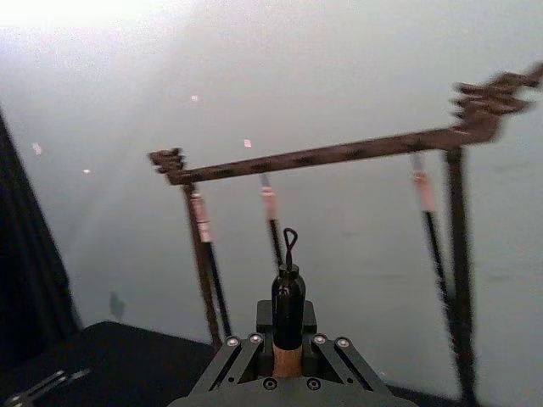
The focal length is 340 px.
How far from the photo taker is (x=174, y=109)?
53.9 centimetres

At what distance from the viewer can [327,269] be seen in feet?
1.54

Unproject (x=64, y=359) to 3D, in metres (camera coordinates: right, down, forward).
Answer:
(-0.432, 0.329, 0.695)

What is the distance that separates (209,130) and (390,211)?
0.29m

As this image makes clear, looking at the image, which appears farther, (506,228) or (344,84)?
(344,84)

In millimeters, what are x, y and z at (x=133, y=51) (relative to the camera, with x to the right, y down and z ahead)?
(-227, -254, 552)

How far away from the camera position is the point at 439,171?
36.3 cm

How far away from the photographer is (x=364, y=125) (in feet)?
1.28

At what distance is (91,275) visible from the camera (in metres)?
0.82

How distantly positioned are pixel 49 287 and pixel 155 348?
1.331 ft

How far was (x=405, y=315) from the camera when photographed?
1.395 feet

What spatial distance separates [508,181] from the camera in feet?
1.09

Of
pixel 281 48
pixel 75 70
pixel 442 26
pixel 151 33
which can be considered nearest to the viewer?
pixel 442 26

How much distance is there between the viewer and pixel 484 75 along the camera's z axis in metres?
0.32

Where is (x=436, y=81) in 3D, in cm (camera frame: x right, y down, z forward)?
(17.3, -12.6, 34.3)

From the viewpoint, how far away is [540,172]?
0.32 metres

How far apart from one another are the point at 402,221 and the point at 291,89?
215 mm

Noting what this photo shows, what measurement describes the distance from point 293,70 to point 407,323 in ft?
1.16

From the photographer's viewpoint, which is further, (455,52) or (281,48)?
(281,48)

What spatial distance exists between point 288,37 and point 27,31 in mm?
619

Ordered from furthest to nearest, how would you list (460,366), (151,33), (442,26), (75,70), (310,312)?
(75,70)
(151,33)
(442,26)
(460,366)
(310,312)

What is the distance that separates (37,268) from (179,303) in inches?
17.96

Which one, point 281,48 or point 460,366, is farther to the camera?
point 281,48
